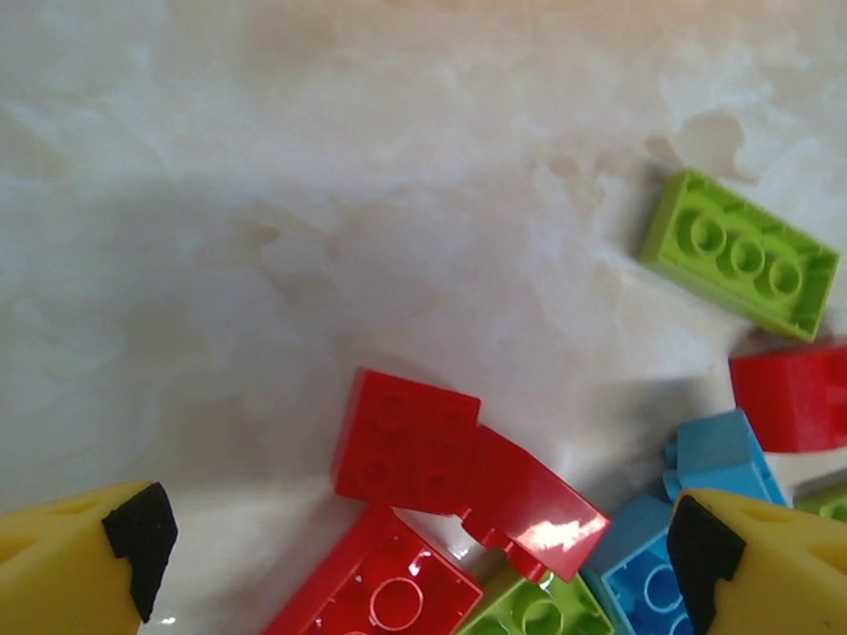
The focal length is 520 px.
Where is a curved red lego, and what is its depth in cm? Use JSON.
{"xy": [457, 470], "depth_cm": 13.1}
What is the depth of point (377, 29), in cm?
15.3
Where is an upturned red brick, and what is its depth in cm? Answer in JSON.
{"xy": [377, 589], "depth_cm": 12.7}
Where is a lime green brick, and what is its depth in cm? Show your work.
Position in the image: (741, 254)
Endpoints: (655, 209), (824, 305)
Span in the image = sqrt((824 - 655)^2 + (305 - 209)^2) = 194 px
Physical span ≈ 6.5 cm
Distance from the camera = focal length * physical span / span in the image = 520 * 6.5 / 194 = 17.4 cm
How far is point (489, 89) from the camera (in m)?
0.16
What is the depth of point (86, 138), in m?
0.13
